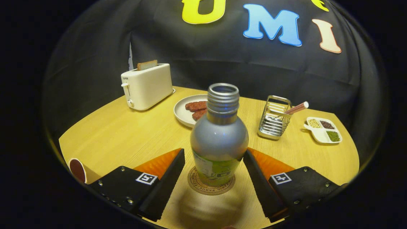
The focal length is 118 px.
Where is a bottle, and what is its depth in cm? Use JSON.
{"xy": [219, 139], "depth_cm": 9.2}
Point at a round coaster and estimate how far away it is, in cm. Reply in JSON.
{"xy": [210, 189], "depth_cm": 14.7}
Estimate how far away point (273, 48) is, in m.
0.47
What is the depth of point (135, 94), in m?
0.37
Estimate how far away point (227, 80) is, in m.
0.63
